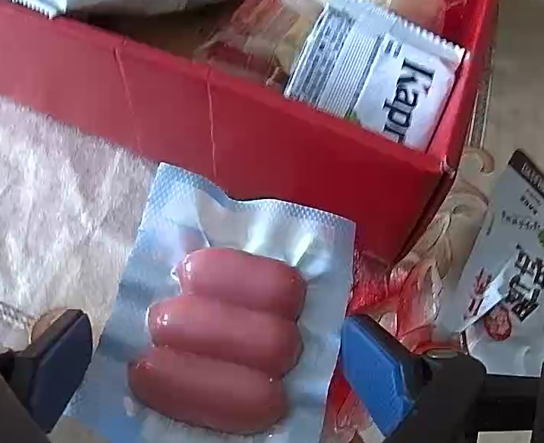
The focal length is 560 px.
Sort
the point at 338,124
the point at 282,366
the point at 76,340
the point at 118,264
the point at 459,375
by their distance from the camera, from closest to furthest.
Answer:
the point at 459,375, the point at 76,340, the point at 282,366, the point at 338,124, the point at 118,264

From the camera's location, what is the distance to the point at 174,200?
157mm

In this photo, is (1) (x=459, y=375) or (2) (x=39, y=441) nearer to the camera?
(2) (x=39, y=441)

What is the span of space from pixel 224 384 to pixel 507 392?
69 millimetres

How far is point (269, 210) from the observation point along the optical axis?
6.29 inches

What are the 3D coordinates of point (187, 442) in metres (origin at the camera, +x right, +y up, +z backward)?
(-0.020, -0.055, -0.132)

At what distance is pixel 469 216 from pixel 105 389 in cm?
16.9

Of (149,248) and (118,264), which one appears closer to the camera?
(149,248)

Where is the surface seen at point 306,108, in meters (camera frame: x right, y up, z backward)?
(0.011, 0.034, -0.170)

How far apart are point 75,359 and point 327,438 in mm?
108

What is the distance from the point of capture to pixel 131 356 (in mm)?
139

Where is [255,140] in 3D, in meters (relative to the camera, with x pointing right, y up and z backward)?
(-0.006, 0.027, -0.191)

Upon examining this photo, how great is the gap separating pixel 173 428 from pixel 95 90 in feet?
0.44

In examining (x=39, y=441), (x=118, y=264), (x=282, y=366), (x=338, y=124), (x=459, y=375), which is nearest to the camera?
(x=39, y=441)

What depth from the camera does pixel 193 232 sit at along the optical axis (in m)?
0.15

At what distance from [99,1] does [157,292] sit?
127 millimetres

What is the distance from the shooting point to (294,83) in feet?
0.70

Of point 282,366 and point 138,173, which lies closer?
point 282,366

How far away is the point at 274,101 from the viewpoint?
171mm

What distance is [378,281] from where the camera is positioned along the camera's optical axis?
22.0 cm

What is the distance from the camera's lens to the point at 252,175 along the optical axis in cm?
21.0

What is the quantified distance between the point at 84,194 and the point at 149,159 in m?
0.03

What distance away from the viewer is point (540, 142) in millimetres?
258
